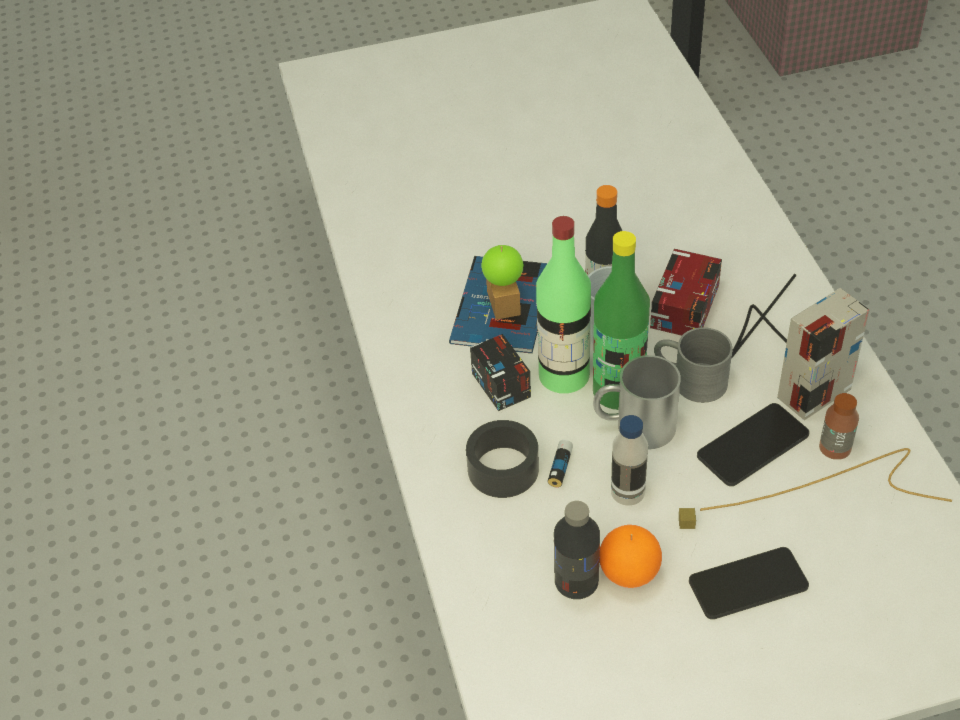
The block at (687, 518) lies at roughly 1.80 m from the camera.
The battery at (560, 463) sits 1.87 m from the camera.
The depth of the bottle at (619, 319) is 1.82 m.
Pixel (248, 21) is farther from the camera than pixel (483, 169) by 1.41 m.
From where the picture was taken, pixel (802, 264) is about 2.14 m away.
